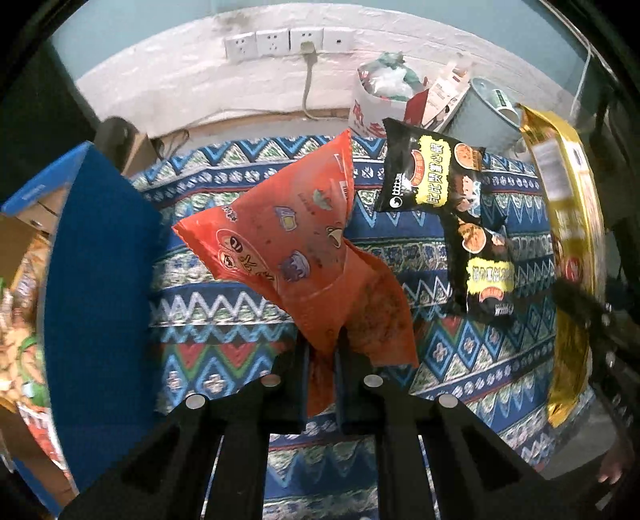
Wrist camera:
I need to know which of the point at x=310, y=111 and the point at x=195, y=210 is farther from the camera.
The point at x=310, y=111.
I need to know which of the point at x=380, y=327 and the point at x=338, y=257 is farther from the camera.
The point at x=380, y=327.
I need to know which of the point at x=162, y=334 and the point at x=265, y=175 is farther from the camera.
The point at x=265, y=175.
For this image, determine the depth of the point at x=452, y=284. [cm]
19.1 centimetres.
